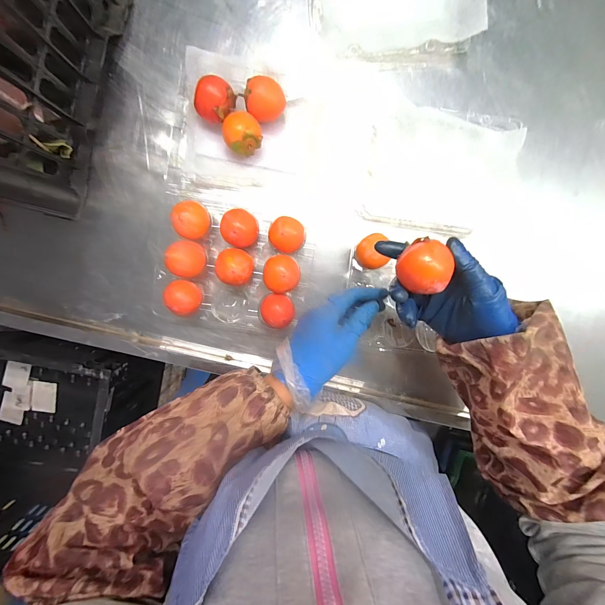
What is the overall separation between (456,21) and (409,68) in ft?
0.20

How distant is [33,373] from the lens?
648mm

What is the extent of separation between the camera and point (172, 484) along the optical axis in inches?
9.05

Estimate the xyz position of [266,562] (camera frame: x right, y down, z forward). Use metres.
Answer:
(-0.020, 0.145, 0.165)

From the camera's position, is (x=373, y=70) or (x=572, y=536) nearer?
(x=572, y=536)

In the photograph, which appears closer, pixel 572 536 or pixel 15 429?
pixel 572 536

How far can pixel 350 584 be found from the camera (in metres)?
0.15

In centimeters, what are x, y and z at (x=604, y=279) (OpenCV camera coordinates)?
(49.0, -3.7, 47.8)

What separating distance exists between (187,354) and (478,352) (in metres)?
0.34

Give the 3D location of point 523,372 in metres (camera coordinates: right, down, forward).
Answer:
(0.187, 0.059, 0.250)

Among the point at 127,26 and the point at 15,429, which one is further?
the point at 15,429

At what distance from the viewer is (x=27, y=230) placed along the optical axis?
386 millimetres

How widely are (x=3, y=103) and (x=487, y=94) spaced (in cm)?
53.6

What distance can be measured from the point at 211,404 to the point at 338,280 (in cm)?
23.4

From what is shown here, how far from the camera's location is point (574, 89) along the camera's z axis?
38.2 centimetres

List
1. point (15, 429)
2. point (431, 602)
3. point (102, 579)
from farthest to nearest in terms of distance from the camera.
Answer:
point (15, 429), point (102, 579), point (431, 602)

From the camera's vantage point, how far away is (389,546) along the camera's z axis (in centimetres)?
17.5

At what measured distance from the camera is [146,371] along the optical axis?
586mm

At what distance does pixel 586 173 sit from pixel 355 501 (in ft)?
1.71

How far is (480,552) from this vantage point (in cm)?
23.4

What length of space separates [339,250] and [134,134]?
0.30 meters

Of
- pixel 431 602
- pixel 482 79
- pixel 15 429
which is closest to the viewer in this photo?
pixel 431 602

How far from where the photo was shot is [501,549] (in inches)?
20.73
